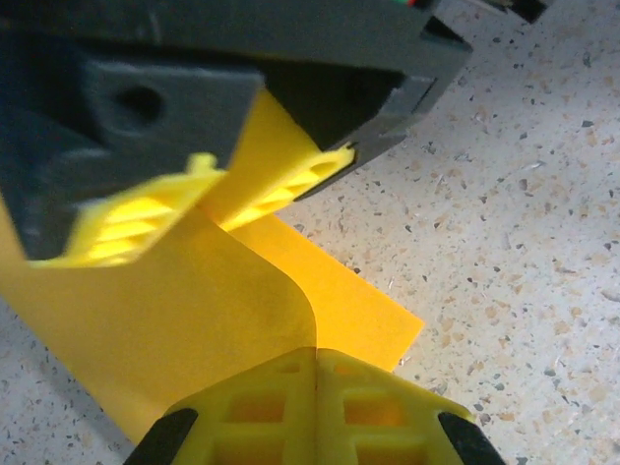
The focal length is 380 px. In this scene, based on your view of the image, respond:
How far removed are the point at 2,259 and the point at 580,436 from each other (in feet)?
0.718

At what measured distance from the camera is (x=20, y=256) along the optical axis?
15.9 cm

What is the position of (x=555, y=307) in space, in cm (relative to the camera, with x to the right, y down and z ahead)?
(7.2, 2.2, 11.1)

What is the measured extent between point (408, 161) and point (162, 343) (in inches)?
4.14

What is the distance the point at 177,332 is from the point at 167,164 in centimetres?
9.5

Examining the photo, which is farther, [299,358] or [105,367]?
[105,367]

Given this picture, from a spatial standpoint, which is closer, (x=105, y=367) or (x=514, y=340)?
(x=514, y=340)

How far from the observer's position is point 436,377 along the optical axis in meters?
0.117

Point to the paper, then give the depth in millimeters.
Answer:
(193, 319), 128 millimeters

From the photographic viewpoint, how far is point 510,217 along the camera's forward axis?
11.9 cm

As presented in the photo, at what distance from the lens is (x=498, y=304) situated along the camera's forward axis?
116 mm

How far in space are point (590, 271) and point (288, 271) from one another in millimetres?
92

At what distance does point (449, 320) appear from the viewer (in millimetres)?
119

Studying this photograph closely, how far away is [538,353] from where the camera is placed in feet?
0.363

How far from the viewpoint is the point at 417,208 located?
127 mm

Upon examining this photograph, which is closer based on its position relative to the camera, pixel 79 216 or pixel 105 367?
pixel 79 216

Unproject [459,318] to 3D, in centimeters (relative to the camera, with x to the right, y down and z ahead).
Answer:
(4.6, 2.7, 11.8)

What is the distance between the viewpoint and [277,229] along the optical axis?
5.46 inches
